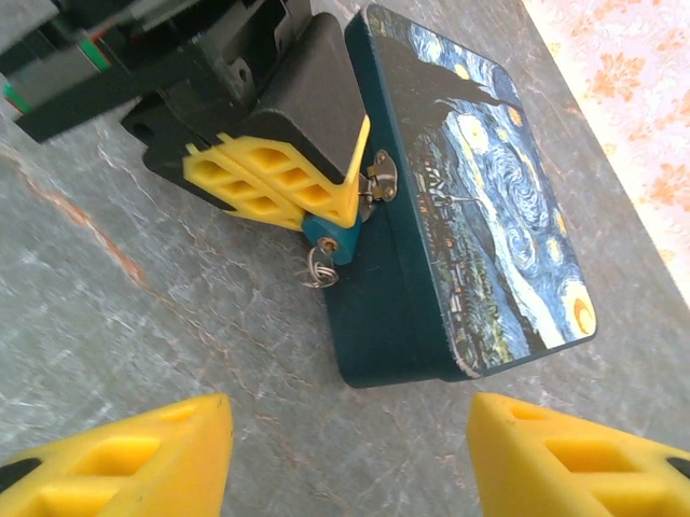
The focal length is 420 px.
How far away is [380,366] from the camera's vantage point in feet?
0.599

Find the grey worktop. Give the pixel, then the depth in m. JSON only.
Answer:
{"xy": [129, 324], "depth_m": 0.179}

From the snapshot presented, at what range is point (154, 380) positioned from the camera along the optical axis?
0.178 m

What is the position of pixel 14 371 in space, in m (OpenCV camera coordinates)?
(-0.124, 0.043, 0.155)

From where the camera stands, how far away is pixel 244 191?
138mm

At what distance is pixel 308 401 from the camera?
21.0 cm

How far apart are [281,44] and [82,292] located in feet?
0.432

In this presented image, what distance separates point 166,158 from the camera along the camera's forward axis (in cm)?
12.3

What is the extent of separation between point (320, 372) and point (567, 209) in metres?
0.307

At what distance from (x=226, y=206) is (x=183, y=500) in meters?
0.099

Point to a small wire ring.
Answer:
(320, 268)

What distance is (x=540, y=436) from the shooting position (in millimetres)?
71

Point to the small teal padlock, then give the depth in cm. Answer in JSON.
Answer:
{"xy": [328, 240], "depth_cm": 15.7}

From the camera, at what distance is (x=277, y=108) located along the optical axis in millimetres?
102

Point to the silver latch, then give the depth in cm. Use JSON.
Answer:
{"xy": [380, 179], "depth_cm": 17.7}

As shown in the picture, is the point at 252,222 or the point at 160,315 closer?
the point at 160,315

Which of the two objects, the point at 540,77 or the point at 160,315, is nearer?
the point at 160,315

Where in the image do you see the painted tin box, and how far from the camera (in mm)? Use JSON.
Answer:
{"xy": [485, 206], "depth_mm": 199}

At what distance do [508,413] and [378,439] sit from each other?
15.9 centimetres

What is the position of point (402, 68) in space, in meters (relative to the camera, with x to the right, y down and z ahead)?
(0.025, -0.087, 0.196)

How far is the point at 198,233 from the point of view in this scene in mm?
208

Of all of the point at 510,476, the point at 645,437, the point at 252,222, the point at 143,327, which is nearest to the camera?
the point at 510,476
